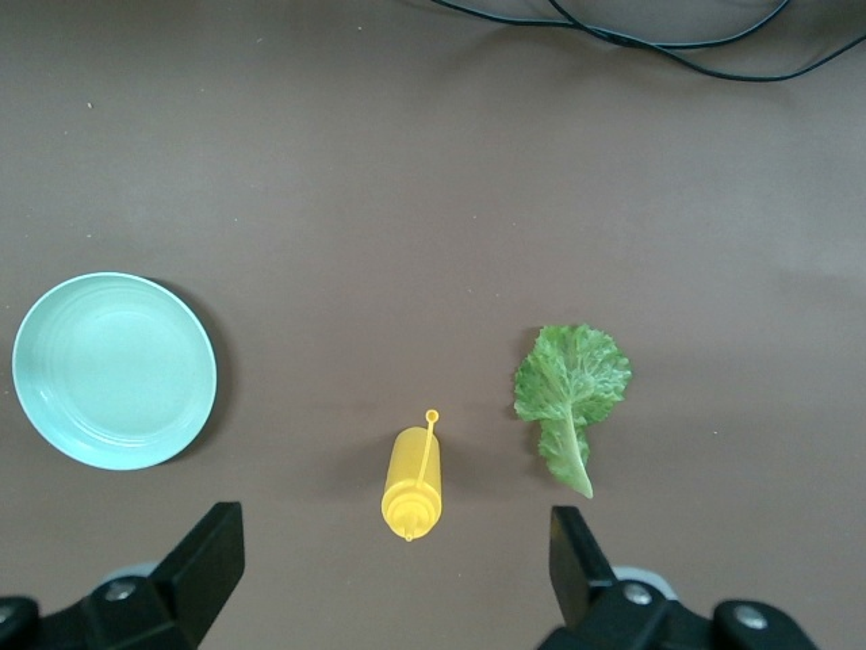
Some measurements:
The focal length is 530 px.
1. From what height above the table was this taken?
Around 533 mm.
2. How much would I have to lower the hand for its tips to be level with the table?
Around 378 mm.
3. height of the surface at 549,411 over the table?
Around 19 mm.
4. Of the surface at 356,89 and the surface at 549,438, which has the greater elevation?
The surface at 549,438.
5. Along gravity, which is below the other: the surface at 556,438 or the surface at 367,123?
The surface at 367,123.
